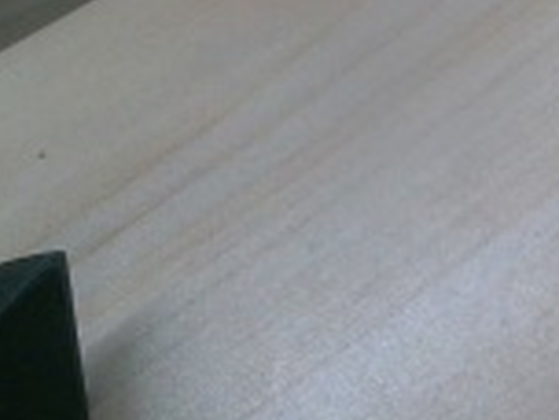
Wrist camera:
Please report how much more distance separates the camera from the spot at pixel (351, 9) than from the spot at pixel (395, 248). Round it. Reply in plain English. With the spot at pixel (395, 248) set to zero depth, the spot at pixel (351, 9) sits at 2 centimeters.
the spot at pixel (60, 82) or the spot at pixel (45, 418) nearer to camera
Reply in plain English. Of the two, the spot at pixel (60, 82) and the spot at pixel (45, 418), the one nearest the camera is the spot at pixel (45, 418).
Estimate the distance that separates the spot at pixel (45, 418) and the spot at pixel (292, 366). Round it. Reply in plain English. A string stretched from the spot at pixel (45, 418) to the spot at pixel (292, 366) would measure 4 centimeters.
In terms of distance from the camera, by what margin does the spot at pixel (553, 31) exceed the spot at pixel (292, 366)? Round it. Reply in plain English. The additional distance from the camera to the spot at pixel (553, 31), beyond the spot at pixel (292, 366), is 2 centimeters.
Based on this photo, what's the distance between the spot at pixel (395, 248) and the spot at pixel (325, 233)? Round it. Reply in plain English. distance from the spot at pixel (395, 248) to the spot at pixel (325, 233) is roughly 1 centimeter
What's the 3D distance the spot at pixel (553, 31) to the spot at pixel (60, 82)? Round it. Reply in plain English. The distance separating the spot at pixel (553, 31) and the spot at pixel (60, 82) is roughly 9 centimeters.
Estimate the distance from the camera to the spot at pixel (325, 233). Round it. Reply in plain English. The camera is separated from the spot at pixel (325, 233) by 13 centimeters.
